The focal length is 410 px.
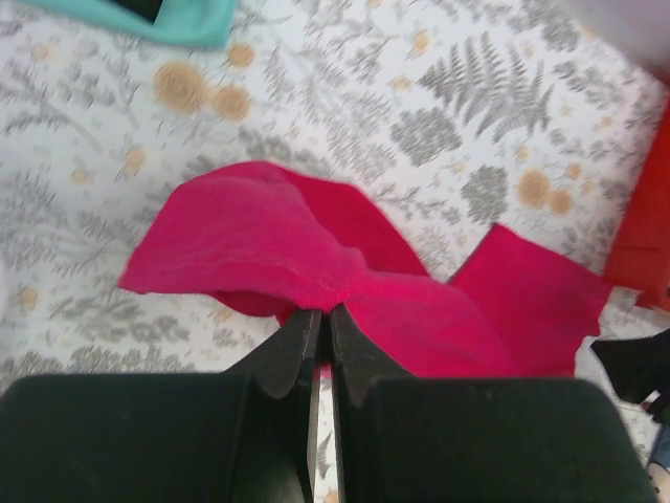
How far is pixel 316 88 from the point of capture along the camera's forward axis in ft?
1.157

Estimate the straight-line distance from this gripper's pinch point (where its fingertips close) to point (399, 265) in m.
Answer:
0.240

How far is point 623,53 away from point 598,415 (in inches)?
22.40

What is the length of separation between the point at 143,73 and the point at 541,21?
1.265 ft

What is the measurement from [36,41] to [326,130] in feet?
0.730

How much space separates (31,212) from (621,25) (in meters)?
0.600

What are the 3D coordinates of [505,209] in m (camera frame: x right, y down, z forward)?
(0.186, -0.048, 0.425)

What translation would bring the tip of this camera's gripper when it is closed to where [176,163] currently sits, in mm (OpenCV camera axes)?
(-119, -91, 177)

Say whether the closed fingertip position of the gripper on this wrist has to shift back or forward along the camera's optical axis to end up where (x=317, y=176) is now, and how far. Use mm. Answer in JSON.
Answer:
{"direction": "forward", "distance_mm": 213}

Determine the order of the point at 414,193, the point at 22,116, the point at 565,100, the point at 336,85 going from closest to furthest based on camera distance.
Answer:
the point at 22,116 → the point at 336,85 → the point at 414,193 → the point at 565,100

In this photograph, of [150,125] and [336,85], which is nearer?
[150,125]

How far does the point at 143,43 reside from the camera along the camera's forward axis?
310 millimetres

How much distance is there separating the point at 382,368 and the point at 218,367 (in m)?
0.302

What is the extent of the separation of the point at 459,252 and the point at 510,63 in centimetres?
19.5

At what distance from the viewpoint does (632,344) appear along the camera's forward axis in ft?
1.236

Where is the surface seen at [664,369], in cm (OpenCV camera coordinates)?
(28.5, 9.6, 34.2)

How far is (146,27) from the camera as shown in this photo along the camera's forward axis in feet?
0.962

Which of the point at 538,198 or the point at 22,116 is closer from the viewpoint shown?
the point at 22,116

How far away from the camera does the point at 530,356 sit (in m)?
0.444

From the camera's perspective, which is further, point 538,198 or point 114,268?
point 538,198

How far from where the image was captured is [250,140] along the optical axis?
1.121 ft

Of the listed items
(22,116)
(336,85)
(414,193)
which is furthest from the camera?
(414,193)

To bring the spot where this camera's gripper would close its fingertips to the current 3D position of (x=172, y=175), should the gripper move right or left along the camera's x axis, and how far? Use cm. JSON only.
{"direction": "left", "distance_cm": 12.2}

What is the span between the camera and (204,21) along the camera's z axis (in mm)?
295

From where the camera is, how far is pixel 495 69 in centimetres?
40.3

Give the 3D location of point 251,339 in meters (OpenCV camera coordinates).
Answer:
(-0.066, 0.073, 0.361)

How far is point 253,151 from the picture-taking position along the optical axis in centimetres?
34.4
